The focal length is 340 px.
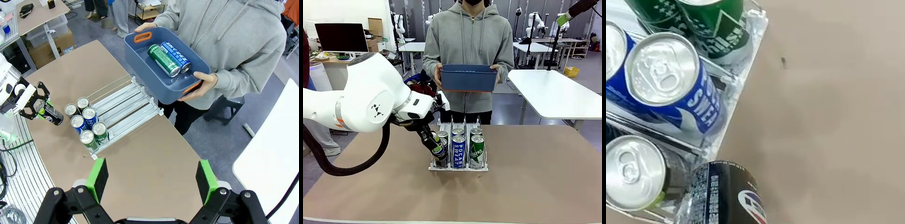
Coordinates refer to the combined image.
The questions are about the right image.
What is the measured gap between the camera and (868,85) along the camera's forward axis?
353 mm

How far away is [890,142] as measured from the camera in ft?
1.109

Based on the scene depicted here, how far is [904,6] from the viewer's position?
0.373 m

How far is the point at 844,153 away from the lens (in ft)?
1.108

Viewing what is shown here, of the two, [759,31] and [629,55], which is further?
[759,31]

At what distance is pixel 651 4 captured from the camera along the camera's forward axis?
248 mm

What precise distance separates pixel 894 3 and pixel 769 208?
0.280 meters

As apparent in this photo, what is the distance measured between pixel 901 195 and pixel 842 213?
0.067 meters

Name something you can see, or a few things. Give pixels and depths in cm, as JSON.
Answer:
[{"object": "black can", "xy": [723, 202], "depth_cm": 13.8}]

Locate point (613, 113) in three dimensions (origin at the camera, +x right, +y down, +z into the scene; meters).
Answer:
(-0.157, 0.000, 0.350)

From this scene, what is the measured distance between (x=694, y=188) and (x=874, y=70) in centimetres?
26.7

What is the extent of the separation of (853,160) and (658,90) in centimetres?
21.4

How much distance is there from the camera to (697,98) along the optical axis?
232 millimetres

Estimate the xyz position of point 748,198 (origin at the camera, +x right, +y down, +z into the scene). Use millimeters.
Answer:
(-3, 40, 151)

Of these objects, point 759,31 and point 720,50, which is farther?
point 759,31

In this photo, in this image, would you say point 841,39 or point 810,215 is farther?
point 841,39

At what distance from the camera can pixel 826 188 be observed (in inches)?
13.00

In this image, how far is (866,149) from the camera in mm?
337
